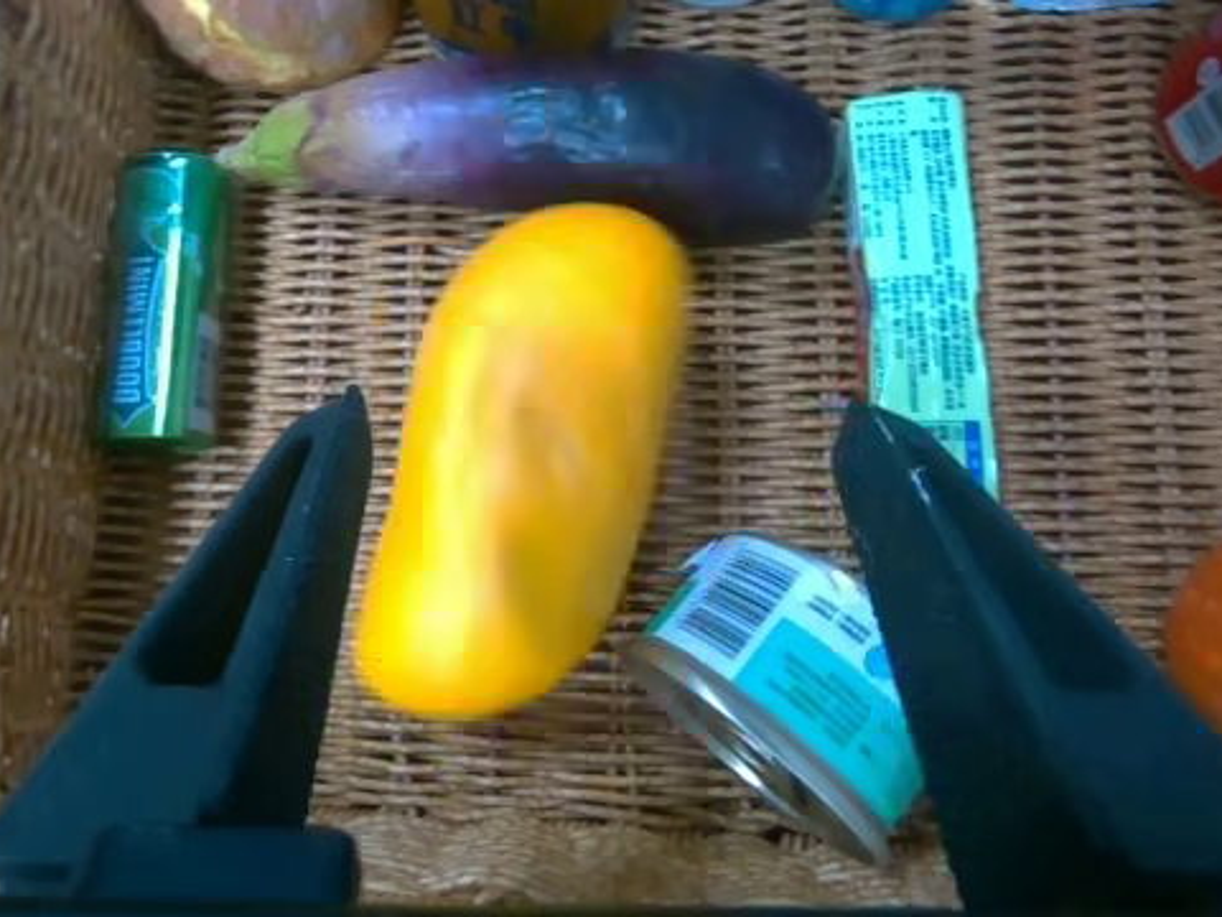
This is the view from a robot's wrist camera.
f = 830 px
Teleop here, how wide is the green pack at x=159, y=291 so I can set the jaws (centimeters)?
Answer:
Approximately 2.9cm.
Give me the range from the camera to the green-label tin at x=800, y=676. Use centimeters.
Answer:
Approximately 15.2cm.
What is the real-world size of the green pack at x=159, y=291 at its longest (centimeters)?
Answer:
Approximately 8.5cm.
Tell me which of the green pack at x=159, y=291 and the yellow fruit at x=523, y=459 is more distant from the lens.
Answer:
The green pack.
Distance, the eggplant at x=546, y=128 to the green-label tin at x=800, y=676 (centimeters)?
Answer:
Approximately 14.3cm.
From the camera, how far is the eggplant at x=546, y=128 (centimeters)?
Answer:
Approximately 20.7cm.
